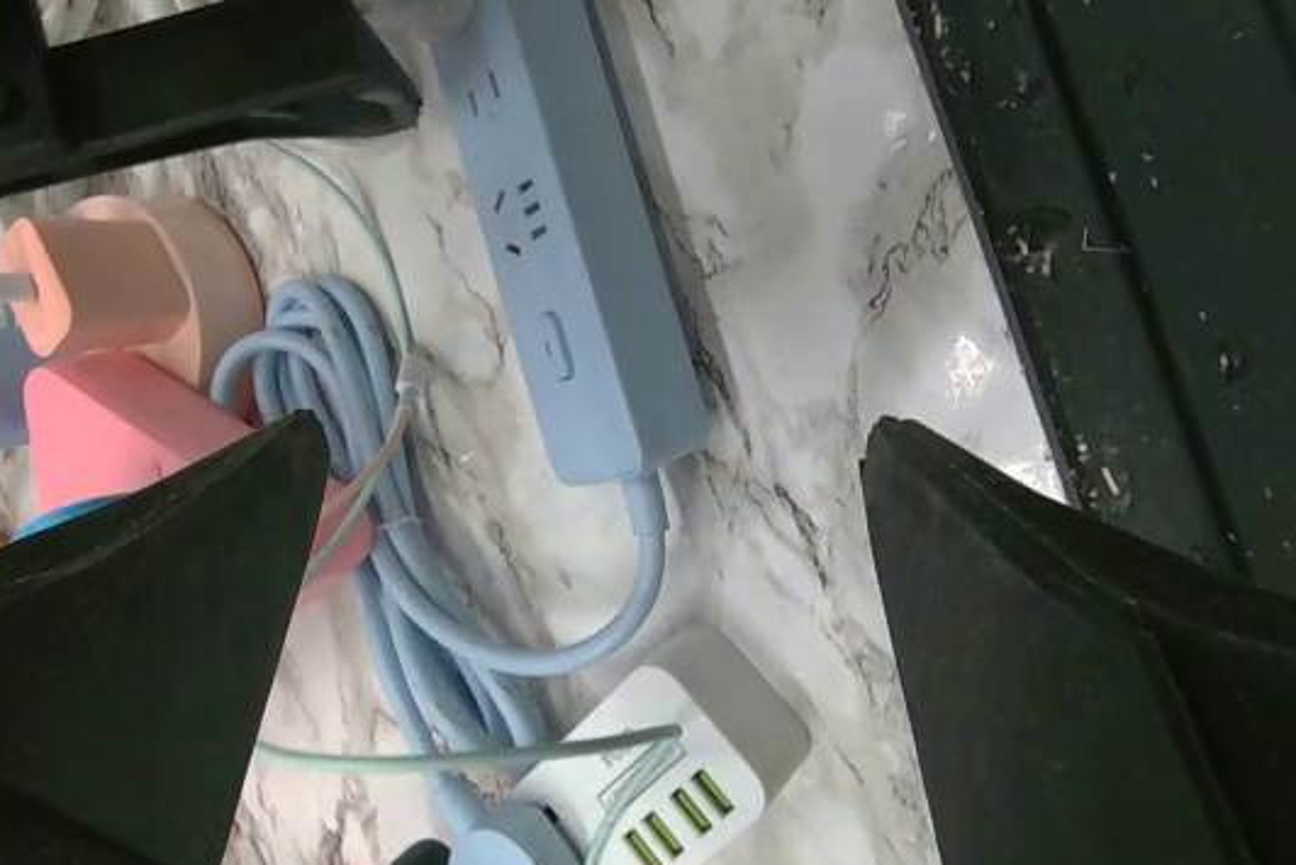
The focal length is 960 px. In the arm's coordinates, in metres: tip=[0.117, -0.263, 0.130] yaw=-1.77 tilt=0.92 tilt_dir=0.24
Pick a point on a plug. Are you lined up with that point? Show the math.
Plug: pixel (744, 744)
Where the gripper would land if it went straight down: (836, 366)
Gap right in the picture ~ -0.016 m
Gap up in the picture ~ -0.097 m
Picture right, in the arm's axes = (cos(yaw), sin(yaw)) = (cos(-1.77), sin(-1.77)) = (-0.198, -0.980)
Picture up, in the arm's axes = (-sin(yaw), cos(yaw)) = (0.980, -0.198)
Move = gap right * picture right + gap up * picture up = -0.016 * (-0.198, -0.980) + (-0.097) * (0.980, -0.198) = (-0.092, 0.035) m
Goal = tip + move = (0.117, -0.263) + (-0.092, 0.035) = (0.025, -0.228) m
Distance to move = sqrt((-0.092)**2 + 0.035**2) = 0.098 m
Lined up (within 0.02 m)? 0.098 >= 0.02, so no
